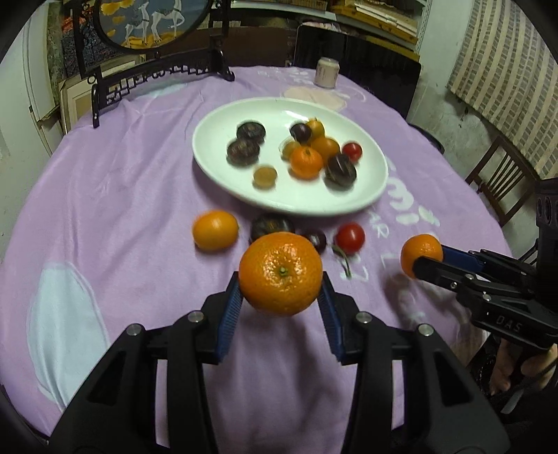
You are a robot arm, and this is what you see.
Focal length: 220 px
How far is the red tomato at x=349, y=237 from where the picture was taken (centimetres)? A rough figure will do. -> 19 centimetres.
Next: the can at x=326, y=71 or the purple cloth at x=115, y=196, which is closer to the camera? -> The purple cloth.
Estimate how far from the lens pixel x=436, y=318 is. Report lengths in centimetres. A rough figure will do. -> 16 centimetres.
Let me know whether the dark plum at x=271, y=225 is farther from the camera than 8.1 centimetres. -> Yep.
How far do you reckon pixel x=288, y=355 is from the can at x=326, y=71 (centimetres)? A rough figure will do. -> 64 centimetres.
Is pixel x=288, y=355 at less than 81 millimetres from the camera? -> Nope.
